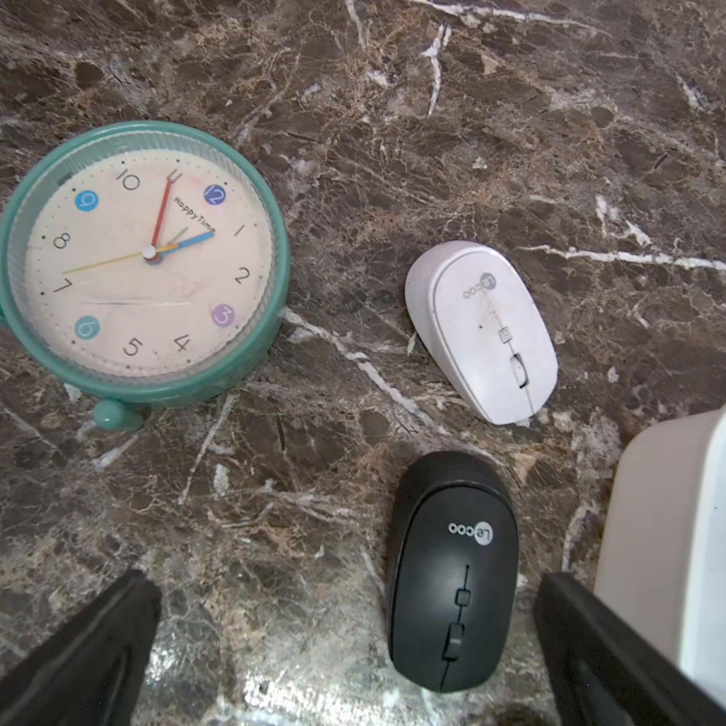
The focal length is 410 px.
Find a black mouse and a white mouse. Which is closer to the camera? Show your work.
Black mouse: at (454, 523), depth ~ 17.9 cm
White mouse: at (474, 313), depth ~ 20.3 cm
Comparison: 17.9 < 20.3
Answer: black mouse
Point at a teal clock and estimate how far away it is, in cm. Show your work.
Pixel: (143, 253)
Edge pixels: (49, 369), (244, 158)
Span in pixels = sqrt((244 - 49)**2 + (369 - 158)**2) = 287 px
Real span ~ 12.1 cm
Distance from the camera = focal length * real span / span in pixels = 410 * 12.1 / 287 = 17.3 cm
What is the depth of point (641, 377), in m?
0.241
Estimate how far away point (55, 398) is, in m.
0.197
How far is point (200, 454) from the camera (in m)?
0.200
